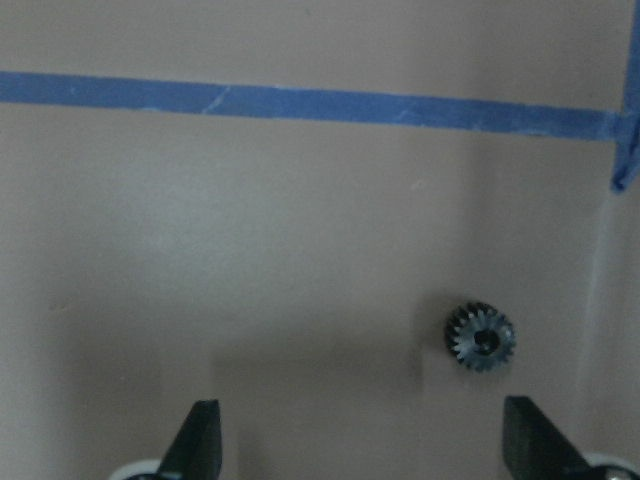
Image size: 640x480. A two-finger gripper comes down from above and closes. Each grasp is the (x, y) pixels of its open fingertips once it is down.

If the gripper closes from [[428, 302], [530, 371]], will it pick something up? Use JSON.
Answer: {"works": false, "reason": "slips"}

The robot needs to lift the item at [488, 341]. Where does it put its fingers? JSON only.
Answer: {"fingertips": [[435, 382], [525, 291]]}

